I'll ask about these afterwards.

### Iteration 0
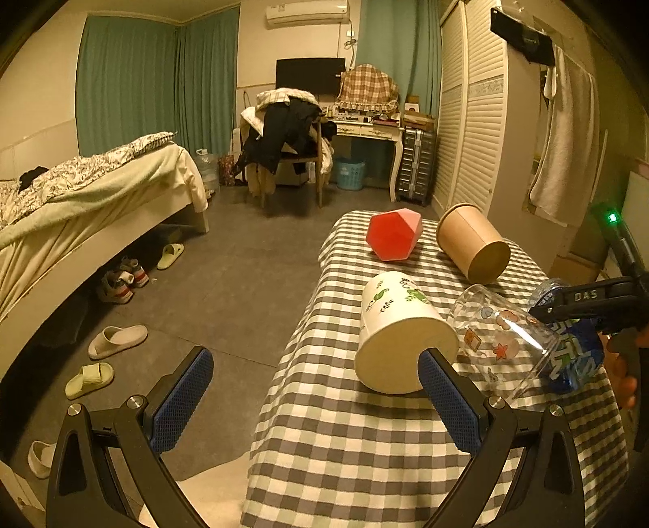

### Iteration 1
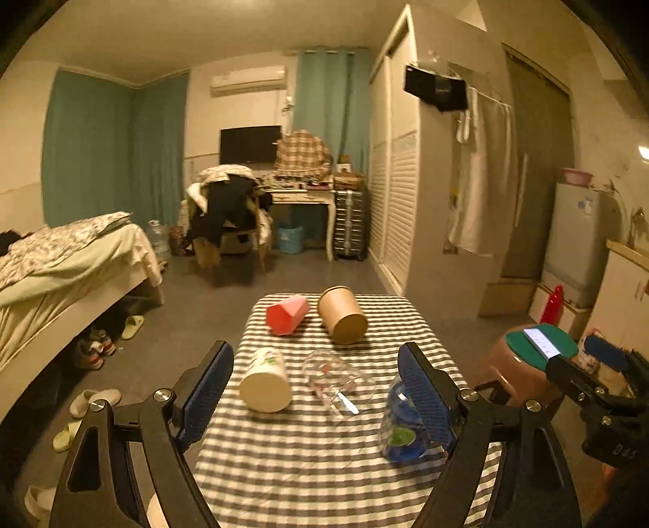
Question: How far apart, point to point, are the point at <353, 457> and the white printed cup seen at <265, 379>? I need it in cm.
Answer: 14.7

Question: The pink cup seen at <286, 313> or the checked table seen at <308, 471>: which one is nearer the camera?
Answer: checked table

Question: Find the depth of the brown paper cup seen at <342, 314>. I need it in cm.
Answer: 43.8

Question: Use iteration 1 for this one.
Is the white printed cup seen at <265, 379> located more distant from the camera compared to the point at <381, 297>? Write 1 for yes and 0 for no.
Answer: 0

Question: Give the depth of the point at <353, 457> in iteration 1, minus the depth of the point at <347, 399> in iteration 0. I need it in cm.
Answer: 7.9

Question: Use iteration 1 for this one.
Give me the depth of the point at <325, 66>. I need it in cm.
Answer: 211.1

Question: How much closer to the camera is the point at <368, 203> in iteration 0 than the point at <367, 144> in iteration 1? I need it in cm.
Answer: 37.5

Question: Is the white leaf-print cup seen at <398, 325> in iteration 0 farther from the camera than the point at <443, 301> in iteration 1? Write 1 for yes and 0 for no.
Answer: 0

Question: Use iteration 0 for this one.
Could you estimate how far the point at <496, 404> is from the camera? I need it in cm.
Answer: 6.1

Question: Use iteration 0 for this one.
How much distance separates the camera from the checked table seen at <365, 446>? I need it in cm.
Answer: 13.1

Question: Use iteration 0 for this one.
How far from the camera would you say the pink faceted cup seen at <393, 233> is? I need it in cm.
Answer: 29.8

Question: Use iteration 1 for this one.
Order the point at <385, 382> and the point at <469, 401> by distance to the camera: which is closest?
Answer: point at <469, 401>

